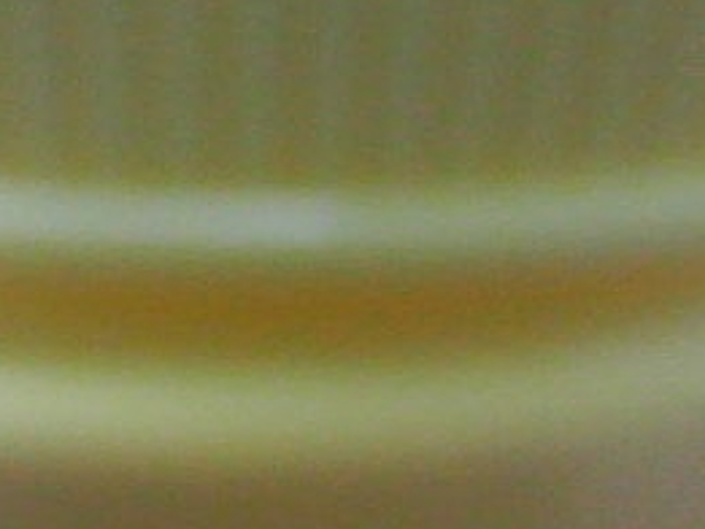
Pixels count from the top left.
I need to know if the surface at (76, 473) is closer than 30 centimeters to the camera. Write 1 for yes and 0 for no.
1
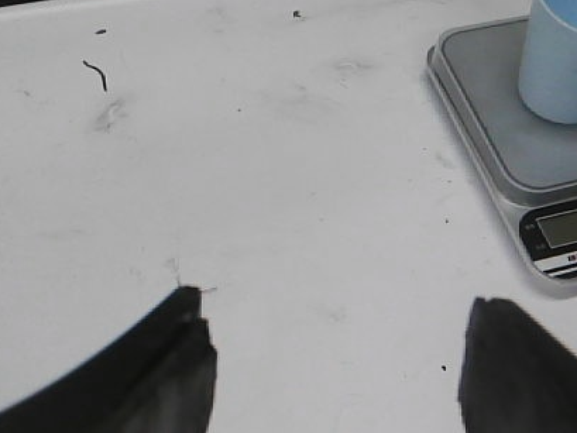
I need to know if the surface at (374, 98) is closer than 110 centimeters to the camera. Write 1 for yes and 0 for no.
1
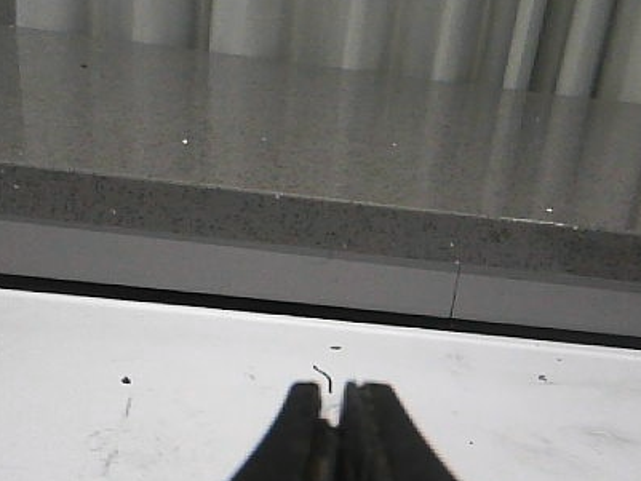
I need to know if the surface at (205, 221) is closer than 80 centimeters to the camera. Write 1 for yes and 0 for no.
1
